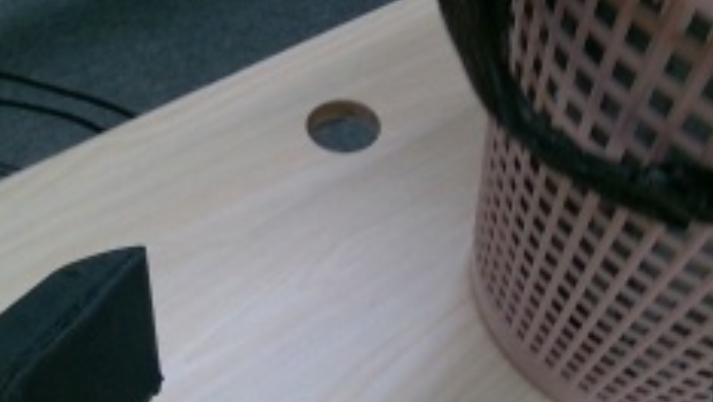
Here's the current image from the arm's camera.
Distance of the spot at pixel (129,388) from the lens?
=> ~0.086 meters
Has the basket seen at (705,248) got more than 0.1 meters of space between it and the camera?
=> Yes
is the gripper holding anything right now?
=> No, the dark finger in view isn't holding or touching anything that can be seen.
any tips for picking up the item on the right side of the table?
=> Grip it gently by the rim or handle if it has one, since the thin lattice walls could flex, and keep it upright in case there's something inside.
Which has more distance from the camera: the spot at pixel (138,62) or the spot at pixel (178,293)?
=> The spot at pixel (138,62)
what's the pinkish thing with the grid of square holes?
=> It looks like a plastic mesh basket.
If you stretched a string from the spot at pixel (138,62) straight to the basket seen at (705,248), how long would it be?
=> ~1.373 meters
